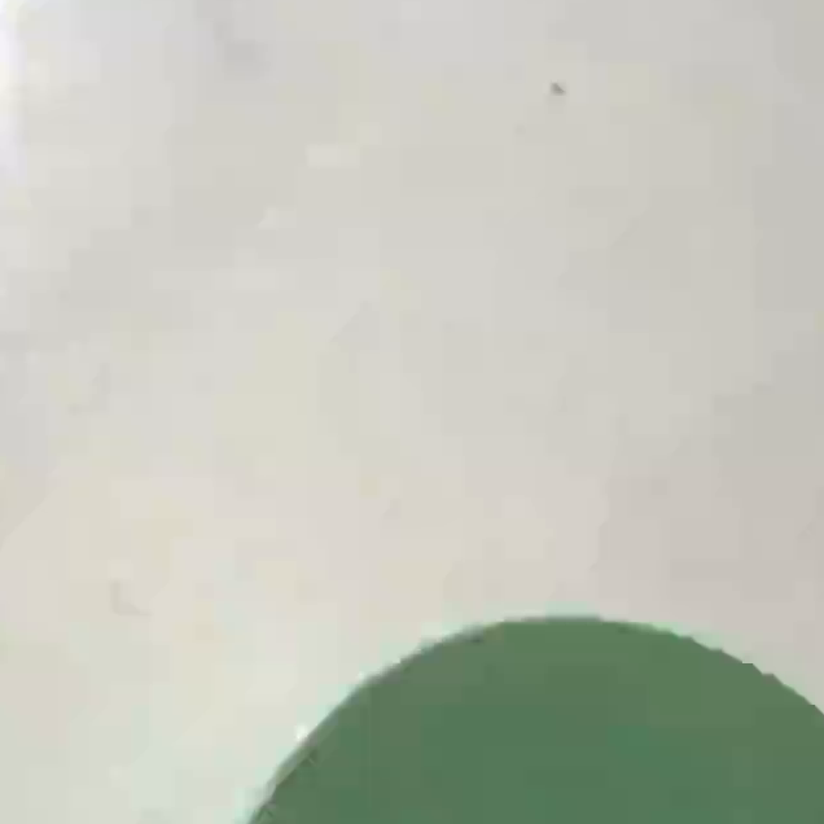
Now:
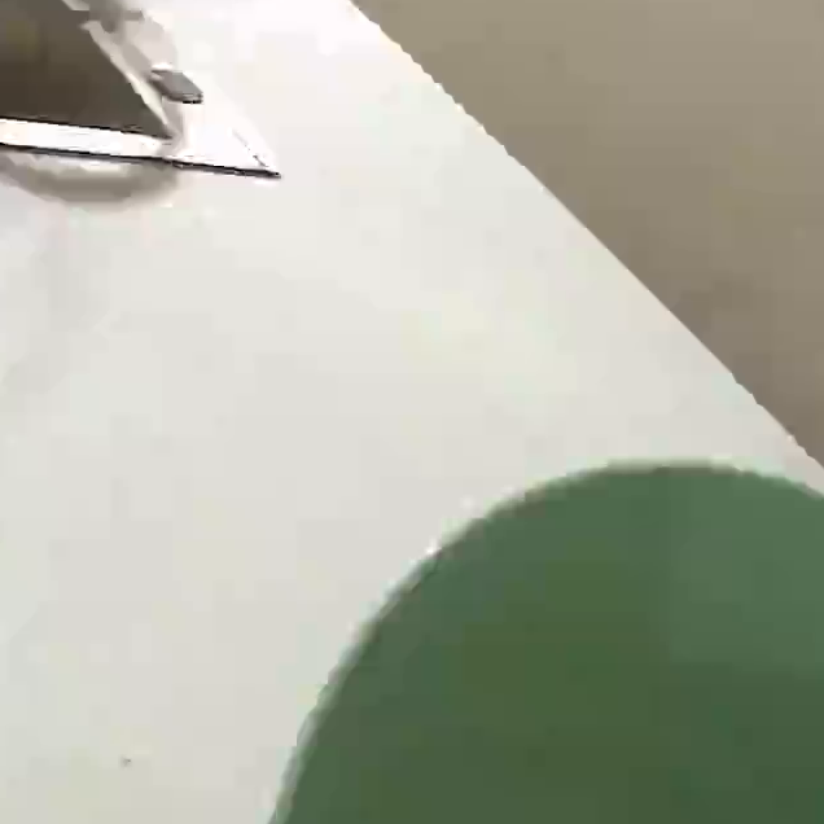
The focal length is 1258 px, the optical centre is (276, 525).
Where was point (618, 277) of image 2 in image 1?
out of view
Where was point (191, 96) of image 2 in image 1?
out of view
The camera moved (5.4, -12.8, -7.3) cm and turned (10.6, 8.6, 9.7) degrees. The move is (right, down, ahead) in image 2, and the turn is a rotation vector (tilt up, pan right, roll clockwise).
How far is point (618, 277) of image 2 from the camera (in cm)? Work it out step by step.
Same point in image 1: out of view, so can't triangulate
Estimated depth ≈ 86.9 cm
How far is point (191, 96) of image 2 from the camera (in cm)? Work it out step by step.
Same point in image 1: out of view, so can't triangulate
Estimated depth ≈ 77.2 cm
